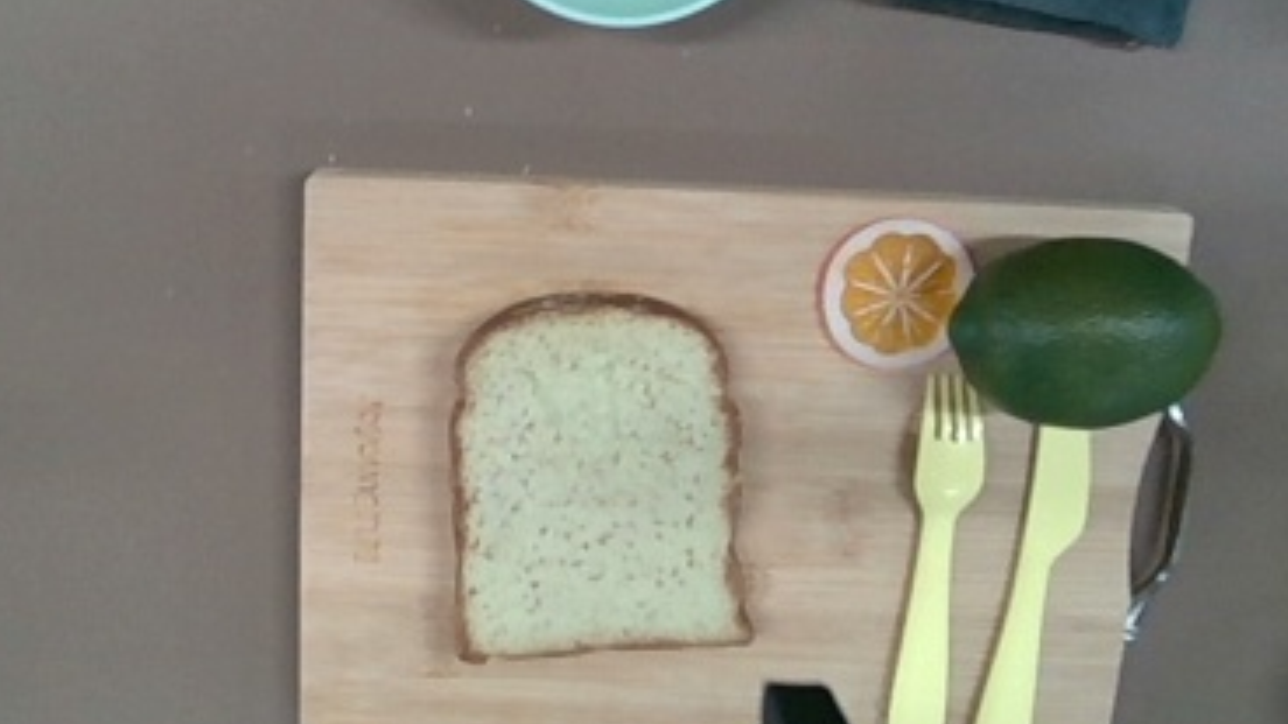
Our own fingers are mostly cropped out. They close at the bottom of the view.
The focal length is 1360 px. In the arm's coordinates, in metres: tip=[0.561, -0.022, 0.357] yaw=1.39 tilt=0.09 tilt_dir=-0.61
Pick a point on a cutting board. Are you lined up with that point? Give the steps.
Cutting board: pixel (411, 253)
Spot straight below the gripper: (459, 200)
Offset right in the image ≈ -0.018 m
Offset up in the image ≈ -0.020 m
Image right, in the arm's axes = (cos(yaw), sin(yaw)) = (cos(1.39), sin(1.39)) = (0.180, 0.984)
Image up, in the arm's axes = (-sin(yaw), cos(yaw)) = (-0.984, 0.180)
Move = offset right · image right + offset up · image up = -0.018 · (0.180, 0.984) + (-0.020) · (-0.984, 0.180) = (0.016, -0.021) m
Goal = tip + move = (0.561, -0.022) + (0.016, -0.021) = (0.577, -0.043) m
Length of the move = √(0.016² + (-0.021)²) = 0.026 m
Lined up (within 0.02 m)? 0.026 ≥ 0.02, so no
